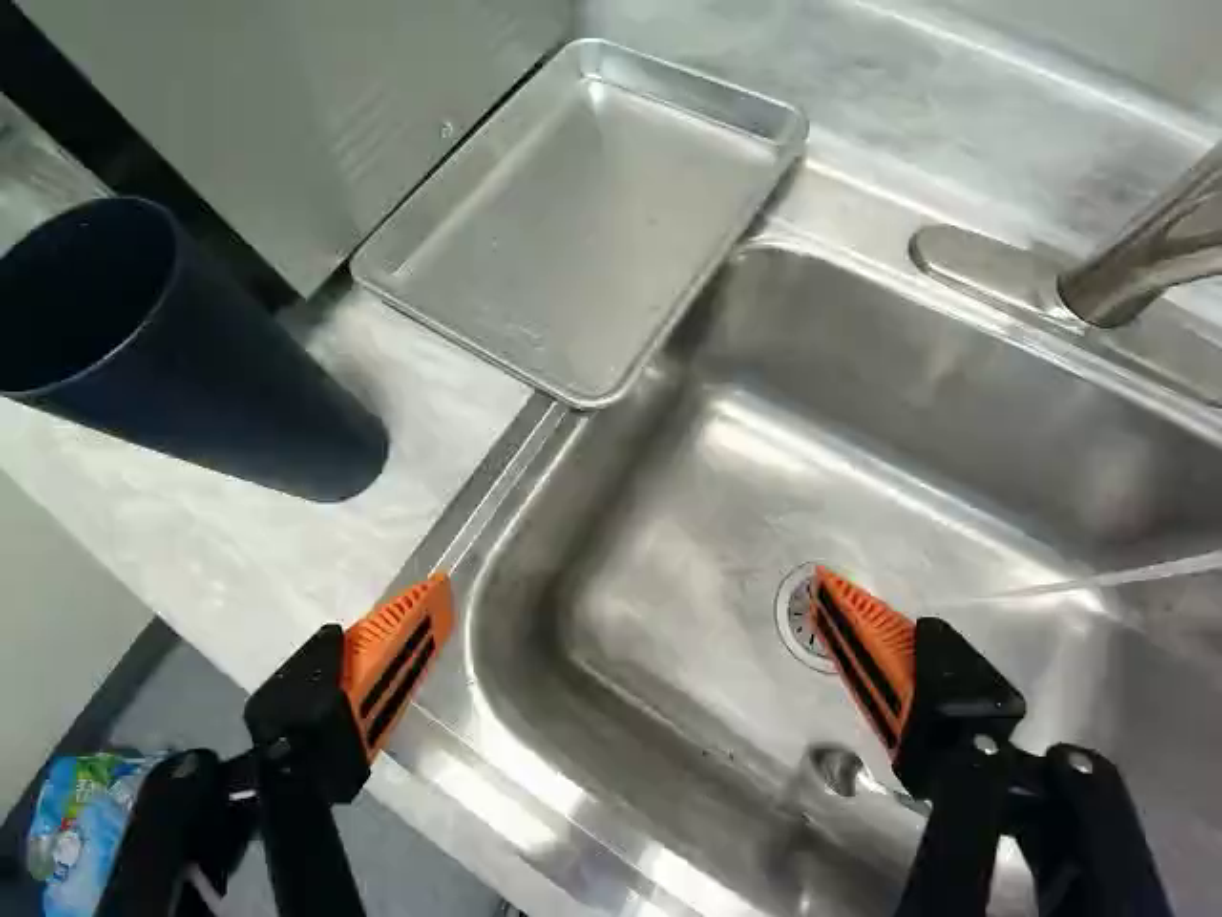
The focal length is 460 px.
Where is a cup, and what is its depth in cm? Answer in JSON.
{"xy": [212, 373], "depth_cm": 18.0}
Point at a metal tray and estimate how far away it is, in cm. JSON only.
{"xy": [594, 213], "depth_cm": 37.9}
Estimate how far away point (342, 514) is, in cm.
29.9
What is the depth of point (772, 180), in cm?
35.7
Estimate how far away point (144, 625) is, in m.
1.050
